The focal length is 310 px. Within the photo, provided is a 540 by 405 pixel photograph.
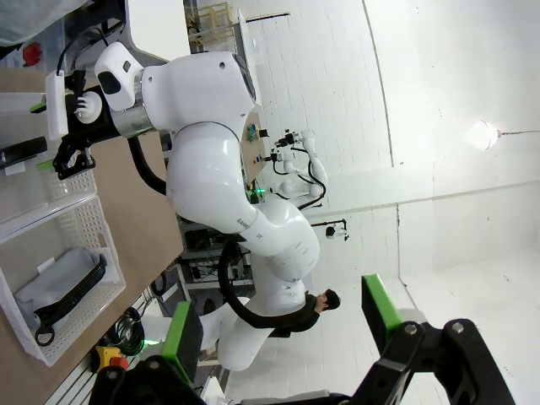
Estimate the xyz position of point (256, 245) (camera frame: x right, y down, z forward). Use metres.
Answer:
(-0.022, 0.056, 0.454)

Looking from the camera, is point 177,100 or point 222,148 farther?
point 222,148

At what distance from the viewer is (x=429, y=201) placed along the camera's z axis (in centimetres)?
411.3

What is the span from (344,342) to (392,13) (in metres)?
4.462

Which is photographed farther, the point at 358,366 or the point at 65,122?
the point at 358,366

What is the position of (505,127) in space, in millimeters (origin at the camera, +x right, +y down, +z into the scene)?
(3608, -1219, 3596)

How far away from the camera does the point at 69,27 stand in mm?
1451

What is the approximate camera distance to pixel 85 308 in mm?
514

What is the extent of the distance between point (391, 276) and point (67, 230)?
4.715 metres

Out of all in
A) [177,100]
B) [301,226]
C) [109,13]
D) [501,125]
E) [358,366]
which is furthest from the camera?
[501,125]

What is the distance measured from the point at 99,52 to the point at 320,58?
2.970 metres

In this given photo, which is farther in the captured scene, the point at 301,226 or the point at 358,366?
the point at 358,366

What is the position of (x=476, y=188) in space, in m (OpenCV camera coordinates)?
(3.130, -0.285, 3.929)

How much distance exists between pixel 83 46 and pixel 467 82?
15.222 feet

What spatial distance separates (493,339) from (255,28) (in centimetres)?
510.9

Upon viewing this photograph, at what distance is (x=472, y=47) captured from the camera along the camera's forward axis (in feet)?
11.135

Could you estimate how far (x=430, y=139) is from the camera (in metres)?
3.892

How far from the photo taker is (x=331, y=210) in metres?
4.392

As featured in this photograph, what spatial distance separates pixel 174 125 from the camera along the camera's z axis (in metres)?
0.366

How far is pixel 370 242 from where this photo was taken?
14.515ft

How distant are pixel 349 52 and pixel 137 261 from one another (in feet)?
13.249

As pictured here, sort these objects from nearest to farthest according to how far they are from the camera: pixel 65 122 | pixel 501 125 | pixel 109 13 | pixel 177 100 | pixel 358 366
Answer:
1. pixel 65 122
2. pixel 177 100
3. pixel 109 13
4. pixel 358 366
5. pixel 501 125

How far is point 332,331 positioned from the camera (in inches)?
142.65
